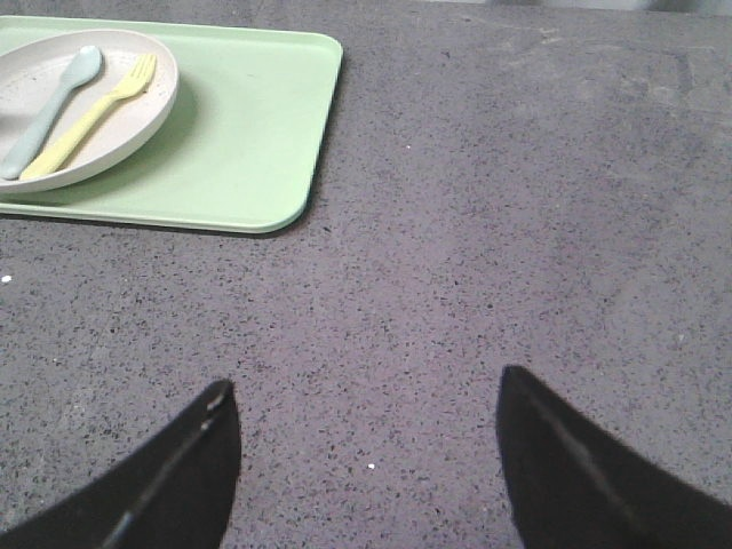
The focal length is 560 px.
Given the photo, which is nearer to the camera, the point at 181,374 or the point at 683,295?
the point at 181,374

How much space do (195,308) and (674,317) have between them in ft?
0.97

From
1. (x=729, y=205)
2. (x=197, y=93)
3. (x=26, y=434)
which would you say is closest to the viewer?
(x=26, y=434)

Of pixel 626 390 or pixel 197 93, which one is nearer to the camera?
pixel 626 390

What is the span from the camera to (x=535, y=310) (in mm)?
353

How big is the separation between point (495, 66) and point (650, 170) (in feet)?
0.58

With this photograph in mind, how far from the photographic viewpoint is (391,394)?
1.036 ft

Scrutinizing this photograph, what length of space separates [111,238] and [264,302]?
0.12m

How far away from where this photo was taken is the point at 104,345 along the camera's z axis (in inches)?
13.25

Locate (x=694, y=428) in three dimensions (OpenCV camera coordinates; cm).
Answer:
(17.7, 8.9, 30.3)

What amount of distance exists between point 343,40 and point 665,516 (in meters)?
0.57

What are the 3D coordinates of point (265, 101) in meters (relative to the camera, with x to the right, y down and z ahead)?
(-0.085, -0.141, 0.498)

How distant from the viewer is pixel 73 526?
6.6 centimetres

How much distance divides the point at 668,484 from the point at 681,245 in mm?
365

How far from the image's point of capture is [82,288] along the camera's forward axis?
365 mm

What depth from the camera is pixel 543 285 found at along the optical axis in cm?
36.6

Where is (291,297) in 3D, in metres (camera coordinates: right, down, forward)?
(-0.046, 0.023, 0.359)

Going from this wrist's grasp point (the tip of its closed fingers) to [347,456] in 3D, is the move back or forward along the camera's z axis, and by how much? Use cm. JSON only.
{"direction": "forward", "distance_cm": 17.6}

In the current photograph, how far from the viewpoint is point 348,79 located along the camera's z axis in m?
0.52

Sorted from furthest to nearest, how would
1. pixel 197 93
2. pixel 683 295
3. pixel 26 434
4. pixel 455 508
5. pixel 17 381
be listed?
pixel 197 93, pixel 683 295, pixel 17 381, pixel 26 434, pixel 455 508

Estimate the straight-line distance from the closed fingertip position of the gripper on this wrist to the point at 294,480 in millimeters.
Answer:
190

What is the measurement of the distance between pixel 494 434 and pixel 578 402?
0.05 m

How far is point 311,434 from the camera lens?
0.988ft

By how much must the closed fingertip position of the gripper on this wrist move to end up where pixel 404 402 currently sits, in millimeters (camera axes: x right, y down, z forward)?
(20, 46, 196)

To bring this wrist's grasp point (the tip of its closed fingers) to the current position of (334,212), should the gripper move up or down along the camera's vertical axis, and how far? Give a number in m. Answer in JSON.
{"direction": "up", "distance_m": 0.068}

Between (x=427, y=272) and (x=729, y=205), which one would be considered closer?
(x=427, y=272)

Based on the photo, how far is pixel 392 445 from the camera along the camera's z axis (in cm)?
29.7
